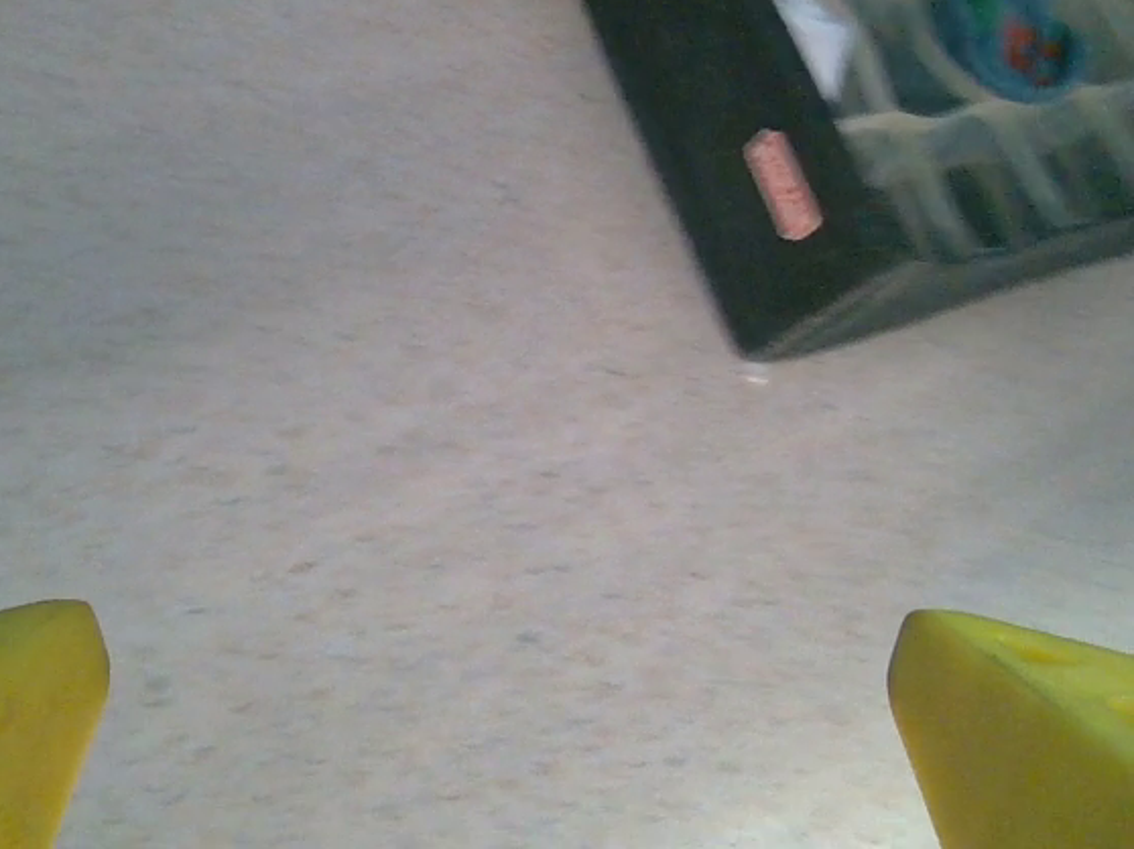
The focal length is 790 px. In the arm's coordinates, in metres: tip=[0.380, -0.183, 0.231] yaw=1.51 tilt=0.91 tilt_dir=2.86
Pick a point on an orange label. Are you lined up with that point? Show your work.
Orange label: pixel (771, 157)
Where the gripper would land if it went straight down: (336, 682)
Offset right in the picture ≈ 0.163 m
Offset up in the picture ≈ 0.210 m
Picture right, in the arm's axes = (cos(yaw), sin(yaw)) = (cos(1.51), sin(1.51)) = (0.061, 0.998)
Picture up, in the arm's axes = (-sin(yaw), cos(yaw)) = (-0.998, 0.061)
Move = offset right · picture right + offset up · picture up = 0.163 · (0.061, 0.998) + 0.210 · (-0.998, 0.061) = (-0.200, 0.175) m
New position = tip + move = (0.380, -0.183) + (-0.200, 0.175) = (0.180, -0.008) m
Length of the move = √((-0.200)² + 0.175²) = 0.266 m
Lined up (within 0.02 m)? 0.266 ≥ 0.02, so no
